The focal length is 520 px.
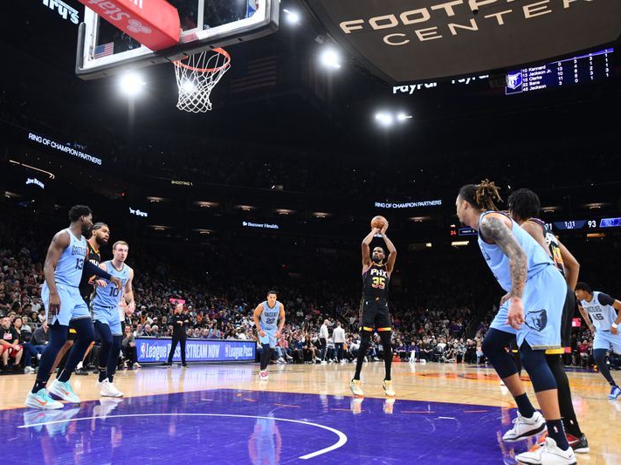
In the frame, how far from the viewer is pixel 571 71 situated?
23849mm

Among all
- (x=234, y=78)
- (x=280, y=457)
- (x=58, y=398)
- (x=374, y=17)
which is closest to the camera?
(x=280, y=457)

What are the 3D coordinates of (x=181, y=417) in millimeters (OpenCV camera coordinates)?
(-1259, 1802, 5031)

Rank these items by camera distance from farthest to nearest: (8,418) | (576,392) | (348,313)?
(348,313) → (576,392) → (8,418)

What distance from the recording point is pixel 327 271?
36.5m

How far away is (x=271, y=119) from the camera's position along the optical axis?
31.6m

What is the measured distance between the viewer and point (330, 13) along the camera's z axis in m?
7.37

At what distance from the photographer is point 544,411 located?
11.3 feet

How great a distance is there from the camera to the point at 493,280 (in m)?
34.7

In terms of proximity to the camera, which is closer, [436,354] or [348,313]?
[436,354]

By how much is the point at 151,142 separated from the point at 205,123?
142 inches

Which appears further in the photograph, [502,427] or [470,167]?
[470,167]

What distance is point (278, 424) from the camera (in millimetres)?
4709

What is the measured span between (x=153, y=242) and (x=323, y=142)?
43.6ft

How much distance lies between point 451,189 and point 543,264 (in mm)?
32056

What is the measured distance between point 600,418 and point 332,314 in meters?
27.1

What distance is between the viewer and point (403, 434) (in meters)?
4.29

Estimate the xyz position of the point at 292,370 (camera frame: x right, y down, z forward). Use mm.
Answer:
(-522, 3896, 14679)

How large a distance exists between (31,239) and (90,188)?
217 inches

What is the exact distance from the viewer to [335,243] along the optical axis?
36.3 metres

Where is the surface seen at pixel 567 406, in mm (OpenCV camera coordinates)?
(1972, 1336, 4051)

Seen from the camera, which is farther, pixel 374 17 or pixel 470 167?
pixel 470 167

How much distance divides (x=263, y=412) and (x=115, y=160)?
1006 inches
